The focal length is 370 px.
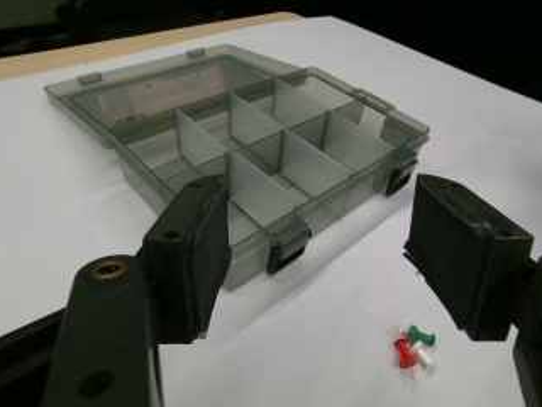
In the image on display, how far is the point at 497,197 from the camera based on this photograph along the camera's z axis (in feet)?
0.952

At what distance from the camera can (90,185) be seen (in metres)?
0.266

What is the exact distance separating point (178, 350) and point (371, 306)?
0.351 feet

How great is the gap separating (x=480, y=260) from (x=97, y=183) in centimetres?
25.6

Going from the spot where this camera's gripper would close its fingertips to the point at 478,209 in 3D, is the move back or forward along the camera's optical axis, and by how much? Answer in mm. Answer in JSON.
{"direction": "back", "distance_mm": 24}

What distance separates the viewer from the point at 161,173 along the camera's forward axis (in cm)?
27.8

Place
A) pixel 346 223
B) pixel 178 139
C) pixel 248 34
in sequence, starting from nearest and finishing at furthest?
pixel 346 223
pixel 178 139
pixel 248 34

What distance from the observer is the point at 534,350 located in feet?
0.215

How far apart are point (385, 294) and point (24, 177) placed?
255 mm

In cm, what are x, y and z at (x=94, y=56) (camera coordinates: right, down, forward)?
(-20.8, -17.3, 44.9)

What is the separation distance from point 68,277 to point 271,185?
123mm

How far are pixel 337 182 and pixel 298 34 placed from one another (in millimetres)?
357

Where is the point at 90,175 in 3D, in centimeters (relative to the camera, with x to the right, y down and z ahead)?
(-12.9, -2.0, 27.4)

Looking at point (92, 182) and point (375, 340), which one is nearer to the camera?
point (375, 340)

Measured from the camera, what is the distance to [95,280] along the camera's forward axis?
7.2cm

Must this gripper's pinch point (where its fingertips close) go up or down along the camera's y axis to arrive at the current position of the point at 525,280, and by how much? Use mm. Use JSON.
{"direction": "down", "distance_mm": 21}

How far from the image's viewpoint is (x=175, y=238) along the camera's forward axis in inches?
3.06

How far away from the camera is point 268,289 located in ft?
0.696

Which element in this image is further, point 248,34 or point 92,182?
point 248,34

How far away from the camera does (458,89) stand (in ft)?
1.442

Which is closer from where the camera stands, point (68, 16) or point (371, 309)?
point (371, 309)

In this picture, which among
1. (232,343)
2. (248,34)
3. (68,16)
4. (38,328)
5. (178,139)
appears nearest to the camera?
(38,328)

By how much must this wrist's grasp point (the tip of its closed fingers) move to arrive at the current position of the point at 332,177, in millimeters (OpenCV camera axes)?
(29, -13, 137)

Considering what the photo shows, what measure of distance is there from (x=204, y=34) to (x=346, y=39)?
205mm

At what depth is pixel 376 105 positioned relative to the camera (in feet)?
1.017

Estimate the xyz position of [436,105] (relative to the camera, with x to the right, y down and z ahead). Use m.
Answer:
(0.186, -0.110, 0.401)

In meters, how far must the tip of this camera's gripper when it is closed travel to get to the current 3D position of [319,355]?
0.114
